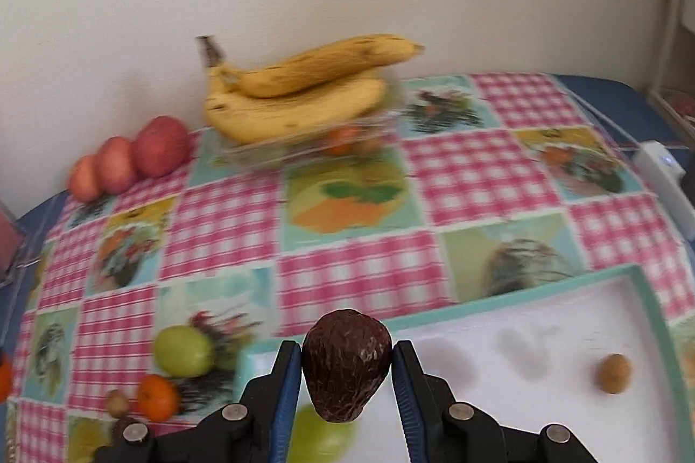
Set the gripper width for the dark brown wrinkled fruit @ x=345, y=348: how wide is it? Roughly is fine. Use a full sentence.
Edge to edge, the dark brown wrinkled fruit @ x=345, y=348 spans 33 millimeters.

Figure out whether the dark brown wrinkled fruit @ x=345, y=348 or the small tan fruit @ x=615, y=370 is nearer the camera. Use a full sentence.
Between the small tan fruit @ x=615, y=370 and the dark brown wrinkled fruit @ x=345, y=348, the lens is nearest to the dark brown wrinkled fruit.

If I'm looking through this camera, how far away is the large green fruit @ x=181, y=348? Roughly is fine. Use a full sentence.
From where the picture was taken, the large green fruit @ x=181, y=348 is about 203 millimeters away.

